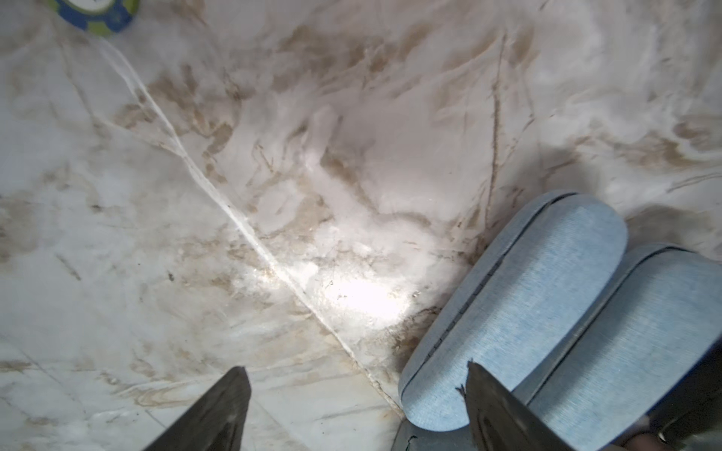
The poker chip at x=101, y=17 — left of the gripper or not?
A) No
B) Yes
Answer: B
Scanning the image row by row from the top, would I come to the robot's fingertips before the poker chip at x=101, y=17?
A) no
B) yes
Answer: A
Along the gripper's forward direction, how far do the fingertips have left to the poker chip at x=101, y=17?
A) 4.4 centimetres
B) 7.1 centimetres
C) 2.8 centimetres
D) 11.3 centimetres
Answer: B
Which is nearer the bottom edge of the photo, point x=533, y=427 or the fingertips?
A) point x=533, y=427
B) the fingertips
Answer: A
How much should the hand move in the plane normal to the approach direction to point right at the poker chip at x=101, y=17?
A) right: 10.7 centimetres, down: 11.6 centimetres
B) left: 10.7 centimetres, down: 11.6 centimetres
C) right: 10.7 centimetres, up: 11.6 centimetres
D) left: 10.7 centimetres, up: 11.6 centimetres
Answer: D
